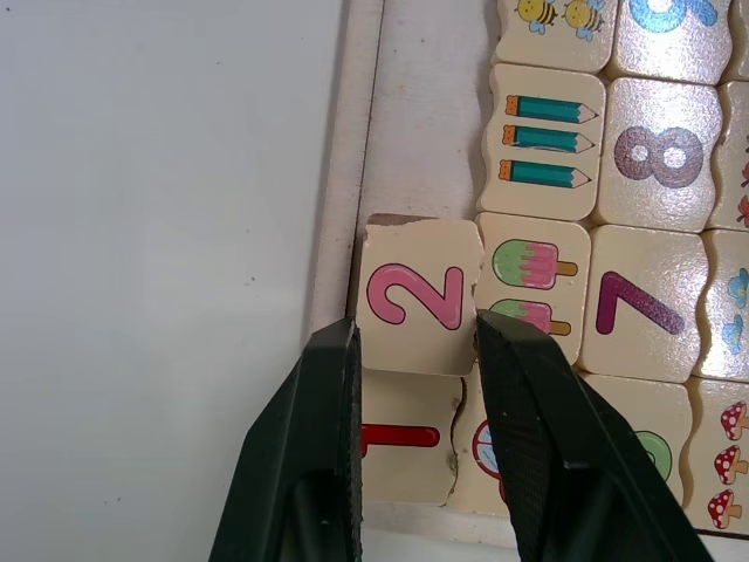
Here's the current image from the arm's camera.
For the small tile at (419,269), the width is 2.4 centimeters.
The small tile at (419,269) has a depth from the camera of 9.8 centimeters.
